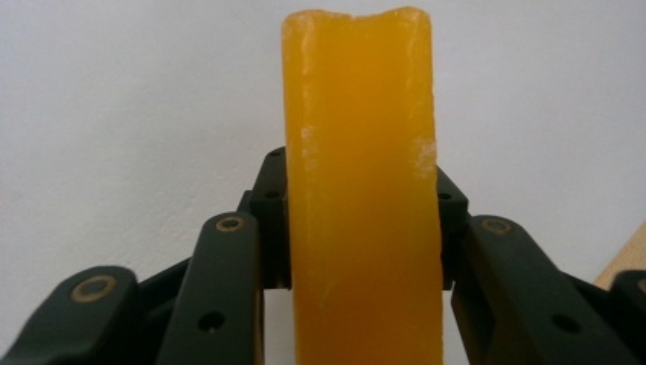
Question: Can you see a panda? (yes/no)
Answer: No

Question: Please tell me the depth of the gripper-held orange bar at <363, 190> as seen from the camera. Roughly is fine. Write 'None' for anything that's not in the picture.
Answer: 7 centimetres

